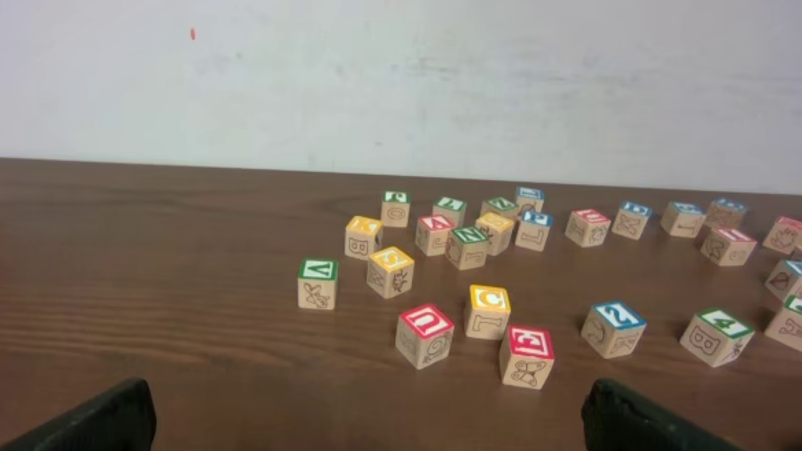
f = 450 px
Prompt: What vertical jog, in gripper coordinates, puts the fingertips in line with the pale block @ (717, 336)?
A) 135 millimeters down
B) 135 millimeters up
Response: A

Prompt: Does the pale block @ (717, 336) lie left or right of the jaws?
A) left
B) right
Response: B

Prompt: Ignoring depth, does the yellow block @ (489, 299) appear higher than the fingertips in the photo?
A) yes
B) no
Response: A

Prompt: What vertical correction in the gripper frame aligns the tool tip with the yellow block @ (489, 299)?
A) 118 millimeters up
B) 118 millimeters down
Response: B

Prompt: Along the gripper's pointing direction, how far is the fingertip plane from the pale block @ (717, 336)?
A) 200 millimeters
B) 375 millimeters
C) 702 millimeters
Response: A

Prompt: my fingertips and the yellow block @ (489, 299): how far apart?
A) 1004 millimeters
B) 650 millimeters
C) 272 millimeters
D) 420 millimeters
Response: C

